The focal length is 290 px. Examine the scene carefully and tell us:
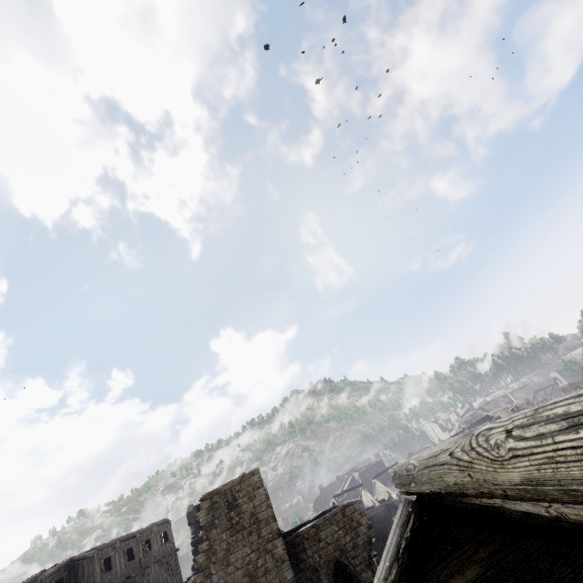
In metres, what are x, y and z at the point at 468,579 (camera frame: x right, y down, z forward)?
(2.21, 3.59, 3.63)

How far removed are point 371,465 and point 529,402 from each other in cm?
3274

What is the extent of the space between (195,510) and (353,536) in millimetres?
12331

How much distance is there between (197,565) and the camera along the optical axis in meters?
17.6

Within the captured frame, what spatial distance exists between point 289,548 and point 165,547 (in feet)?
61.1

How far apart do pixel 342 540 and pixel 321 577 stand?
7.75 ft

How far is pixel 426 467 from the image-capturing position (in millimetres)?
3012

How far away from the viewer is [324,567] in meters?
18.8

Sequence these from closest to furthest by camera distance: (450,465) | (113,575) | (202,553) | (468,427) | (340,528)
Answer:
(450,465)
(202,553)
(340,528)
(113,575)
(468,427)

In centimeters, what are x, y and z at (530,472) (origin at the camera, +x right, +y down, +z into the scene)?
(122, 92, 149)

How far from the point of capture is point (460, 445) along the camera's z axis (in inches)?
89.0

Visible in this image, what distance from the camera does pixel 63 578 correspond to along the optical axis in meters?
23.1

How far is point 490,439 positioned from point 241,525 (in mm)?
22667

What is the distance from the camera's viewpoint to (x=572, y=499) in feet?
4.42

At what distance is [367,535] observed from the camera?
19.8 meters

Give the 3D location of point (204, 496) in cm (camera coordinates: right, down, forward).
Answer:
(-586, 1384, 1964)

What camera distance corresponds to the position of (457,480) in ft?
7.78

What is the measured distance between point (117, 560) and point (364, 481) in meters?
44.5

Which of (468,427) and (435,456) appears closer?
(435,456)

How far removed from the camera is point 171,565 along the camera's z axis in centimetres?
2898

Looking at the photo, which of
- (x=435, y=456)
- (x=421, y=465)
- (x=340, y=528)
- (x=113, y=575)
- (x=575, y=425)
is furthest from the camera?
(x=113, y=575)

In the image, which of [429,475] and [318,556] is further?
[318,556]

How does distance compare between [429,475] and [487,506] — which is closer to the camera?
[429,475]
